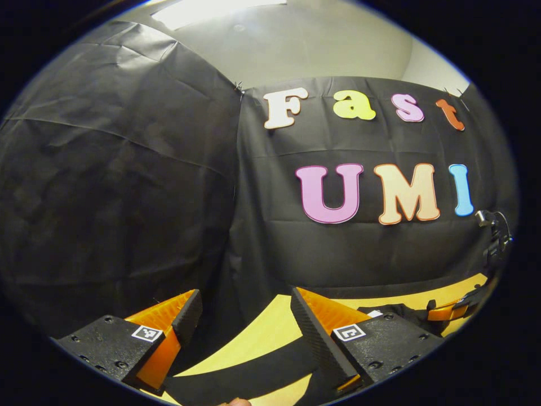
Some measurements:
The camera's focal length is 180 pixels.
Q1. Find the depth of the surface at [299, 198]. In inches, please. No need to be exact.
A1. Somewhere near 34 in.

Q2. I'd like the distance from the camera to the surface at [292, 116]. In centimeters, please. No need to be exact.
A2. The surface at [292, 116] sits about 90 cm away.

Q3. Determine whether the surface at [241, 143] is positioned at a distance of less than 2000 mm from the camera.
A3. yes

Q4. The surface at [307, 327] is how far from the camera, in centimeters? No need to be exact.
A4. Roughly 8 cm.

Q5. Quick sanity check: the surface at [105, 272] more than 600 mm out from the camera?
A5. no

